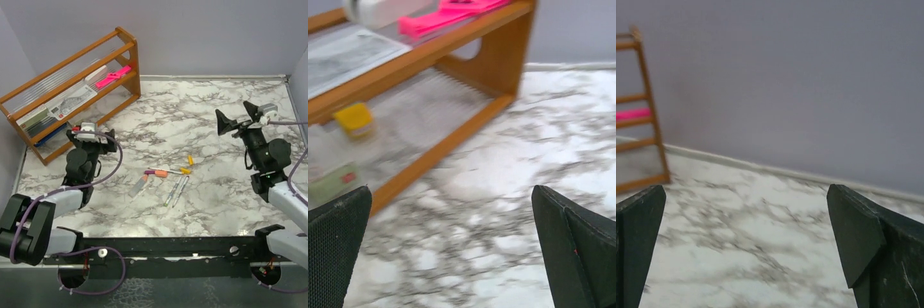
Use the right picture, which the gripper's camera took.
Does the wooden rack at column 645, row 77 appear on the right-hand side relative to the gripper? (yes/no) No.
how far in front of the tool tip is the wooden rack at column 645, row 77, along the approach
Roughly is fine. Approx. 34 centimetres.
